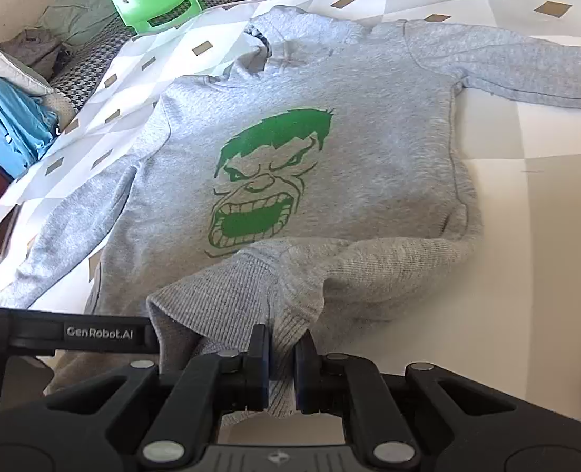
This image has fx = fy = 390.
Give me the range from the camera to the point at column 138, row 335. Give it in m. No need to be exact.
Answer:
About 0.18 metres from the camera.
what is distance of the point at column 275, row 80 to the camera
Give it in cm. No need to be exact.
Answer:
Somewhere near 43 centimetres.
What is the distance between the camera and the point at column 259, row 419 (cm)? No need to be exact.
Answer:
Around 22 centimetres.
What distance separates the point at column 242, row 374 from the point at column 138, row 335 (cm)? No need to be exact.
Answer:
Approximately 11 centimetres.
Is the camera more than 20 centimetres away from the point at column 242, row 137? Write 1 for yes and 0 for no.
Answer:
1
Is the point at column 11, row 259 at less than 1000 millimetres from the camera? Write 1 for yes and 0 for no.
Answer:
1
